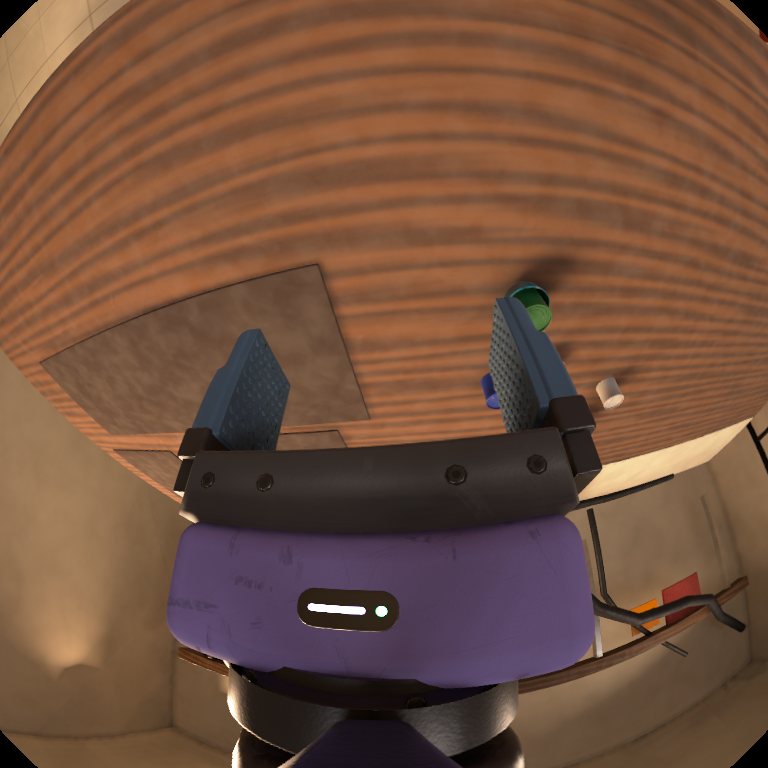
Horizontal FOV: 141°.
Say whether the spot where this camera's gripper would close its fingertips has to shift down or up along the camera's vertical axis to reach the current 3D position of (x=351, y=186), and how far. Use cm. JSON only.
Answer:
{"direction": "up", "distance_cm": 20.9}

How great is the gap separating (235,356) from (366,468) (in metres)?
0.076

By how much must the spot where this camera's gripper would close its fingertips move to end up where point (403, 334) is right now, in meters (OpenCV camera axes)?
(0.032, -0.061, 0.349)

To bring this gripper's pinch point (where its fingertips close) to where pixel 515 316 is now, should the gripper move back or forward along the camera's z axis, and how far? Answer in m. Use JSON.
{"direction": "back", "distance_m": 0.030}

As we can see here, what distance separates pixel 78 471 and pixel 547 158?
8.112ft

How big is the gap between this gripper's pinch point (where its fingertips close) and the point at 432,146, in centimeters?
28.3

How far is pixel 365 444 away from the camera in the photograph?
73.8cm

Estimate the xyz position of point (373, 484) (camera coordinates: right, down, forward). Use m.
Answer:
(-0.002, 0.021, 0.063)

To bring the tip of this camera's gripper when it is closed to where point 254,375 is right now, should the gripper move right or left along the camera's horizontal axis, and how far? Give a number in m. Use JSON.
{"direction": "left", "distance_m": 0.049}

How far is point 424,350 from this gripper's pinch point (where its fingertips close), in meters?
0.383

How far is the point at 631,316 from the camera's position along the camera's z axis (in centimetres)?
42.9

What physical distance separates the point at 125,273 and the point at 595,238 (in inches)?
28.09

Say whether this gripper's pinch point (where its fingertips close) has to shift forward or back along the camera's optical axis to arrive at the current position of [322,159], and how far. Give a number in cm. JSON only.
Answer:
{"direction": "forward", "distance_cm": 14.8}

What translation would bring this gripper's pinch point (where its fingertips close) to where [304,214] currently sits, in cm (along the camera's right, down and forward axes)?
(-9.4, -18.8, 19.9)

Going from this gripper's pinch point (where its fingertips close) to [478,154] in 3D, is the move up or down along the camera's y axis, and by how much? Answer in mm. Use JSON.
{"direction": "up", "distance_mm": 239}

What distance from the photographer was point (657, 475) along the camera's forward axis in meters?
1.115

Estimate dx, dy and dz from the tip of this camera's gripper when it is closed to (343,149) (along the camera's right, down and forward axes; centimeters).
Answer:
(-4.2, -23.9, 14.0)

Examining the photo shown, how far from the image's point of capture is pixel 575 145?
241 mm

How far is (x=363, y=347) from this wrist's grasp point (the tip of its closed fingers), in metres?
0.373

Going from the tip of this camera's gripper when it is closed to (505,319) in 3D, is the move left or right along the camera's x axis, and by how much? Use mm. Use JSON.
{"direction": "right", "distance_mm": 44}
